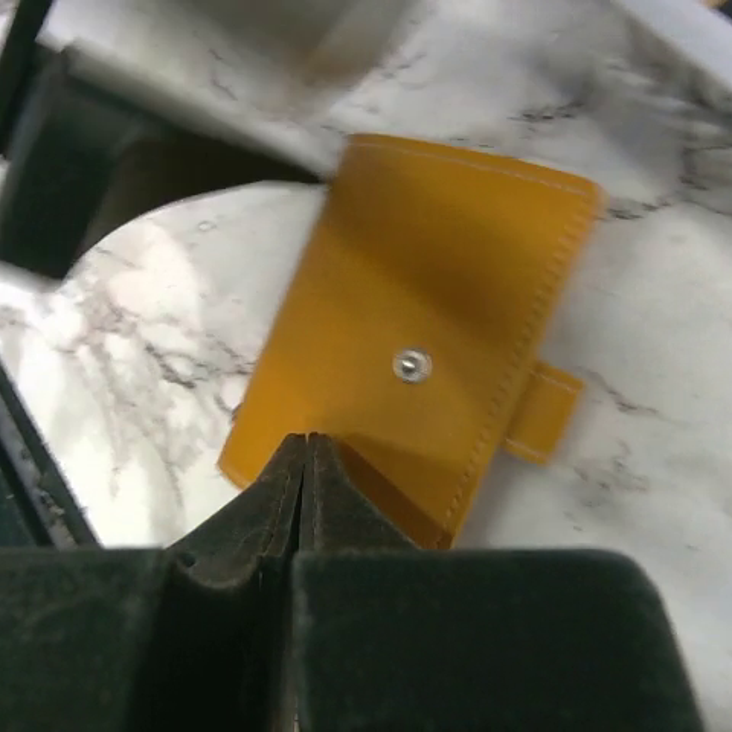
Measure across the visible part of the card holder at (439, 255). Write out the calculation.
True span ≈ 8.1 cm
Edge pixels: (292, 284), (575, 398)
Span in pixels = √((575 − 292)² + (398 − 284)²) = 305 px
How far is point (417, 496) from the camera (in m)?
0.14
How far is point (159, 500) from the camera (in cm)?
20.9
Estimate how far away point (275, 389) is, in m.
0.17
